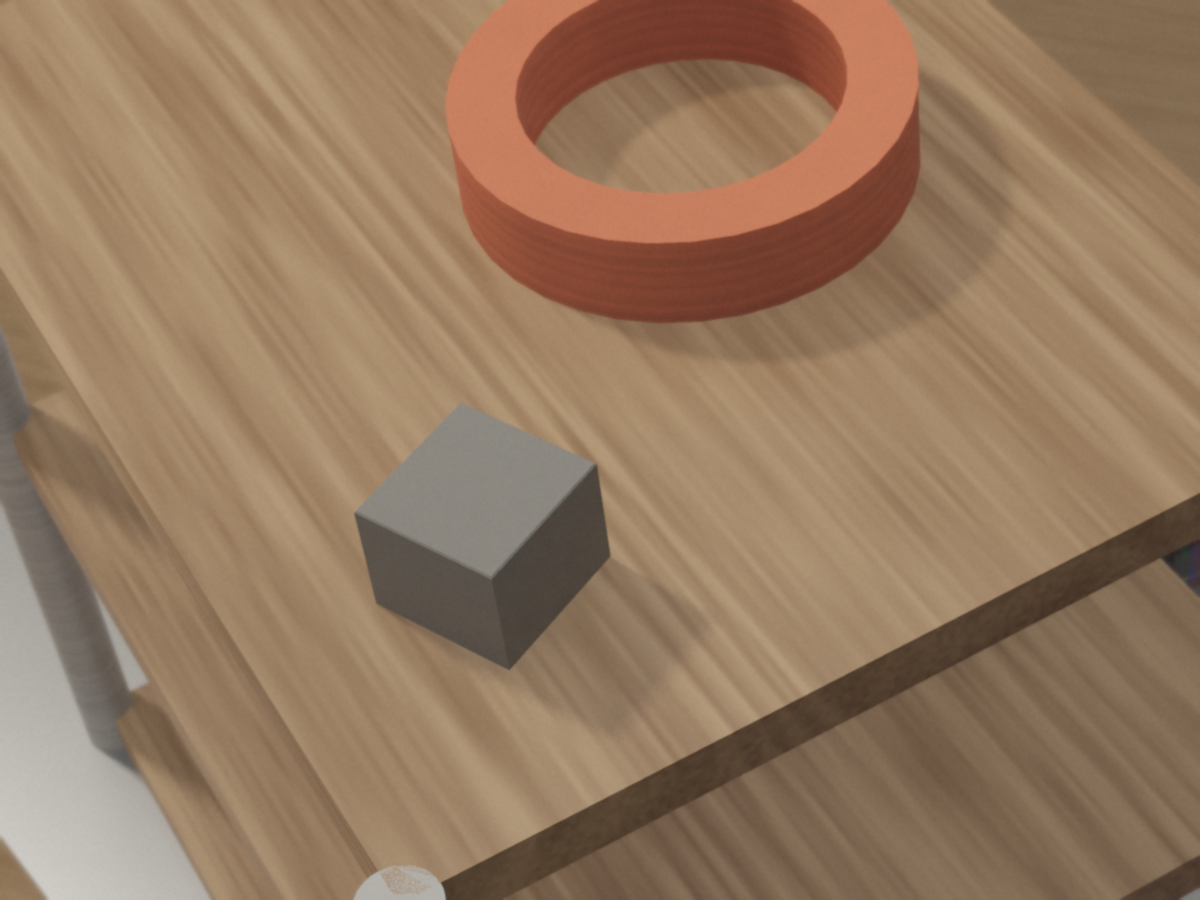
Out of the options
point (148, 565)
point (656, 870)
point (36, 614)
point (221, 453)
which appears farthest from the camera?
point (36, 614)

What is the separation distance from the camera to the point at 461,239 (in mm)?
655

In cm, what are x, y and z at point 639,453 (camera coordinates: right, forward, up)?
(0.8, 60.3, -0.1)

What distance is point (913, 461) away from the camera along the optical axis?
0.593 metres

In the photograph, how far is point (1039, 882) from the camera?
0.676 meters

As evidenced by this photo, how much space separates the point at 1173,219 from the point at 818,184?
82 millimetres

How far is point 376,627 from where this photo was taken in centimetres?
57.7

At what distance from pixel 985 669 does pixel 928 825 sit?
51 mm

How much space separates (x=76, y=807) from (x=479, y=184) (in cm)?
35.4

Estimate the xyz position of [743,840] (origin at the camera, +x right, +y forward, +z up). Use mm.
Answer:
(35, 693, -95)

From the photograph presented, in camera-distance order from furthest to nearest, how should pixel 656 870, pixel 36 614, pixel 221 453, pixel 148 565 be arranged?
pixel 36 614 > pixel 148 565 > pixel 656 870 > pixel 221 453

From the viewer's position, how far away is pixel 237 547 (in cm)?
59.6

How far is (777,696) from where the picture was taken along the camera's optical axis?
0.554 m

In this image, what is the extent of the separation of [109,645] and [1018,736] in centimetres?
31.9

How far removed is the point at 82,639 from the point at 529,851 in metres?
0.373

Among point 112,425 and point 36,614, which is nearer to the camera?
point 112,425

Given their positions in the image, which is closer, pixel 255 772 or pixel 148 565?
pixel 255 772

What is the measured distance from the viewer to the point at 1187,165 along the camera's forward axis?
2.423 meters

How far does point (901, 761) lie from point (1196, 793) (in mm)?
72

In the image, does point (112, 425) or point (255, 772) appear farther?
point (255, 772)

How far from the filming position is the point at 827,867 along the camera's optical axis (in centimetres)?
68.5

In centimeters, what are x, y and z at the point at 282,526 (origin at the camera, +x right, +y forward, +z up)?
(-6.7, 59.9, -1.6)

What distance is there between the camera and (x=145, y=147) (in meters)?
0.690
